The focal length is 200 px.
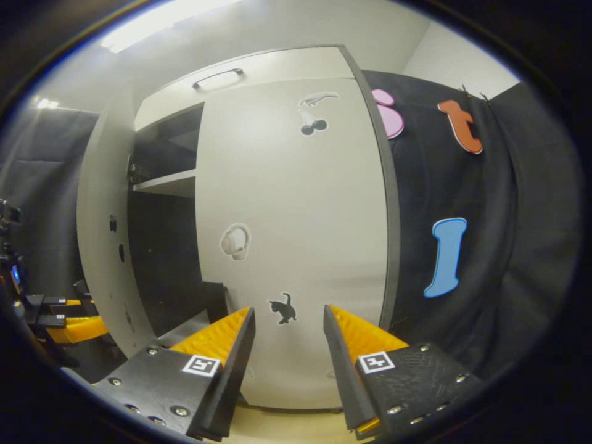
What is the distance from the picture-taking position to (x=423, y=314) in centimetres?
51.1

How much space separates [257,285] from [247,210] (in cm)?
11.1

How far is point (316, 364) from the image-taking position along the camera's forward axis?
240mm

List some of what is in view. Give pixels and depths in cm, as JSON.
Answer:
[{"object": "shelf", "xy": [165, 182], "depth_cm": 34.5}]

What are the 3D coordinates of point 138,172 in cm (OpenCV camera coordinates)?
(-36.8, -13.7, 34.4)

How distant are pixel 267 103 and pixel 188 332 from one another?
2.062ft

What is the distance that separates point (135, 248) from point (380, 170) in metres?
0.50

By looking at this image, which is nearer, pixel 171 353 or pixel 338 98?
pixel 171 353

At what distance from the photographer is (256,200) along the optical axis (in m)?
0.24

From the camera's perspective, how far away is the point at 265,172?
241mm

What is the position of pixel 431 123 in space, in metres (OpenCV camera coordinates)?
(0.455, -0.373, 0.466)

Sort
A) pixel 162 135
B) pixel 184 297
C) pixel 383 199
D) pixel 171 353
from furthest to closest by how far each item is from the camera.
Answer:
pixel 184 297 > pixel 162 135 > pixel 383 199 > pixel 171 353

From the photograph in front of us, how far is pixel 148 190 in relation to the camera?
1.252 ft

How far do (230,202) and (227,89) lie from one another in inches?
10.40

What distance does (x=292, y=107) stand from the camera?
238mm

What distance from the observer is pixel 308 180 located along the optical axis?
0.771ft

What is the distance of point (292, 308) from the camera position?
0.24m

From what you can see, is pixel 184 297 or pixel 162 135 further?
pixel 184 297
